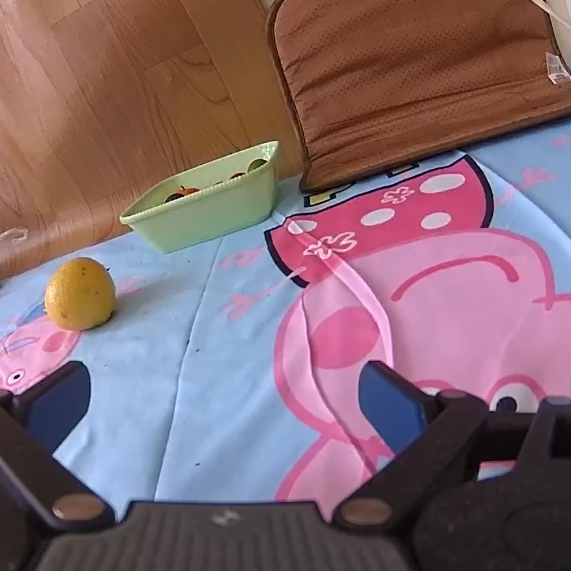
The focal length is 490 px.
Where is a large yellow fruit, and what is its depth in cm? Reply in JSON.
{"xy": [79, 291], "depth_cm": 38.8}
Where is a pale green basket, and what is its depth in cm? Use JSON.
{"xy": [221, 209], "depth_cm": 46.6}
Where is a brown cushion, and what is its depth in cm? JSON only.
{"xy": [409, 56], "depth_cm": 53.0}
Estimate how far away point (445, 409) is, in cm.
8.5
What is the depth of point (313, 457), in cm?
20.0
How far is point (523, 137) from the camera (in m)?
0.382
